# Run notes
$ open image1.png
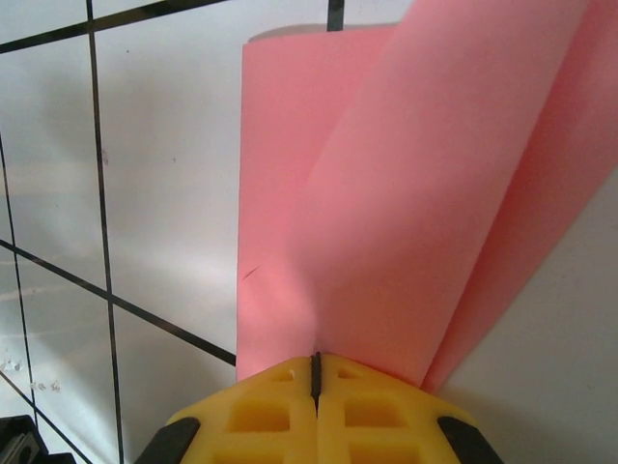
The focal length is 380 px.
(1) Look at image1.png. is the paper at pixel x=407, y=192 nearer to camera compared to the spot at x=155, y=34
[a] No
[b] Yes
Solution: [b] Yes
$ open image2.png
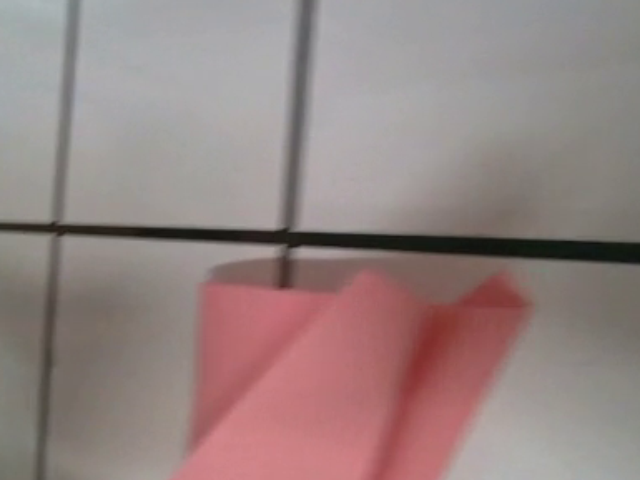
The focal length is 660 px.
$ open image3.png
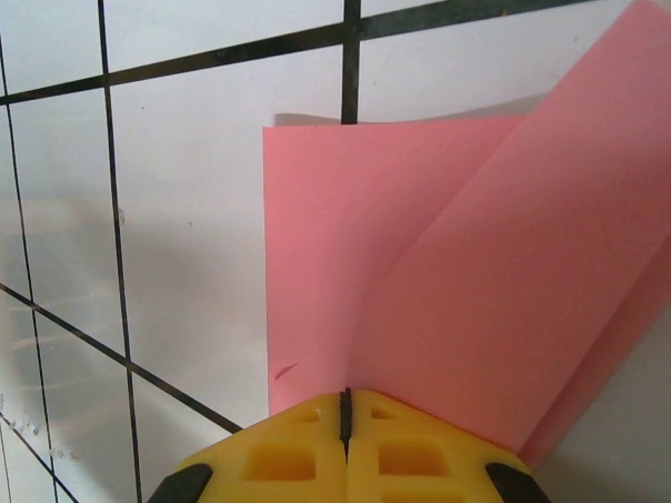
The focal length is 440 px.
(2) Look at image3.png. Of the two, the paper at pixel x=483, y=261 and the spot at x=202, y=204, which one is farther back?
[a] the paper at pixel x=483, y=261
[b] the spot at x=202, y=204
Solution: [b] the spot at x=202, y=204
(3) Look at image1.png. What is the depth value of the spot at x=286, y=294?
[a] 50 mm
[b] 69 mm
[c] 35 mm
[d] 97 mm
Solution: [d] 97 mm
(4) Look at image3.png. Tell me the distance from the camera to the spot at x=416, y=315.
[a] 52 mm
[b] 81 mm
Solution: [b] 81 mm
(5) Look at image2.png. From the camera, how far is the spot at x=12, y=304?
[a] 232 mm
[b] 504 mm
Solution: [a] 232 mm
